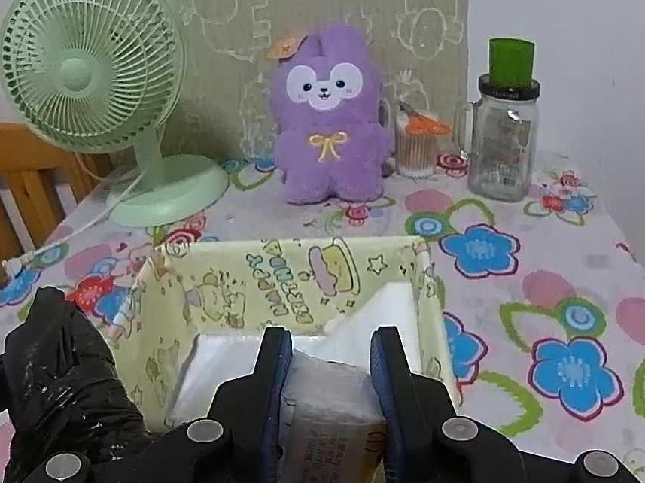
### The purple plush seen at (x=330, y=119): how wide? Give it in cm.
12.6 cm

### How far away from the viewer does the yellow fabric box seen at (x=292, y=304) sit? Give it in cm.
34.1 cm

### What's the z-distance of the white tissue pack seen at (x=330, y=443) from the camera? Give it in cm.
9.0 cm

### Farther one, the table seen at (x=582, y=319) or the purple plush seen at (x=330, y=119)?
The purple plush

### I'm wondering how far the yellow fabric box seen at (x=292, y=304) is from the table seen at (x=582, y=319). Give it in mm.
253 mm

